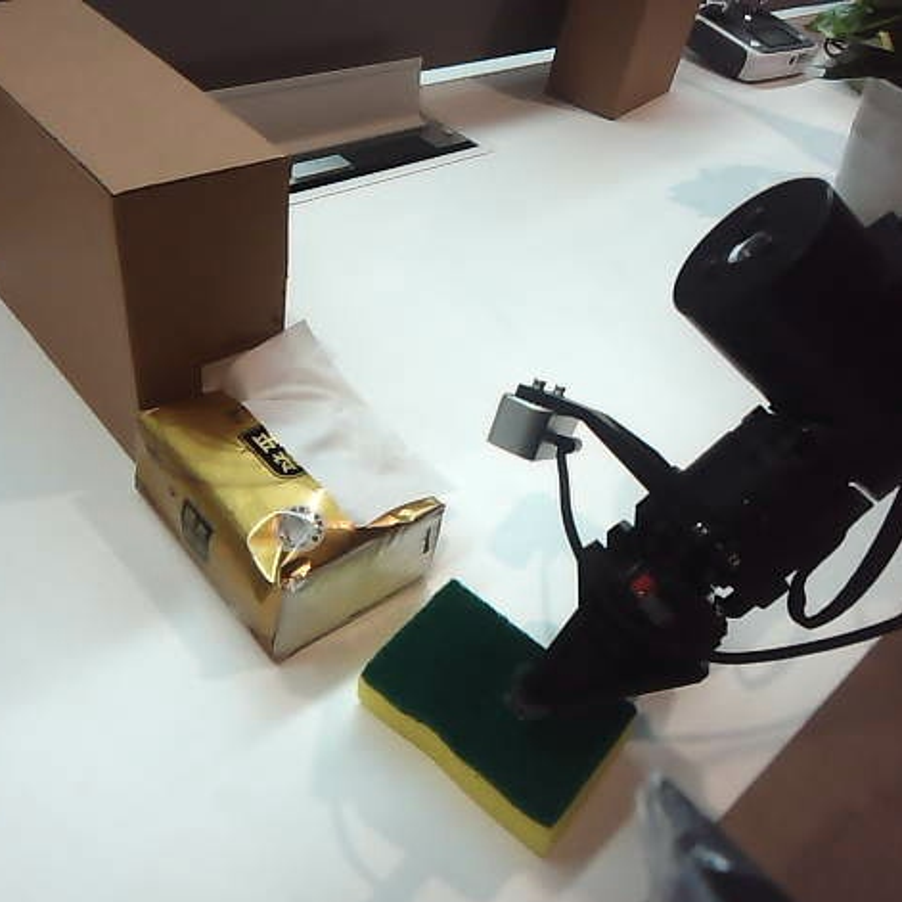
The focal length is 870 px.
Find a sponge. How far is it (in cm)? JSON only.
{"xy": [439, 680], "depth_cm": 38.4}
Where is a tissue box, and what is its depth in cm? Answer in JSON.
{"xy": [269, 535], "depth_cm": 39.3}
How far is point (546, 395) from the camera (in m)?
0.371
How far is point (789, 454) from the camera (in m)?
0.316
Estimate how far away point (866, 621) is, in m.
0.485
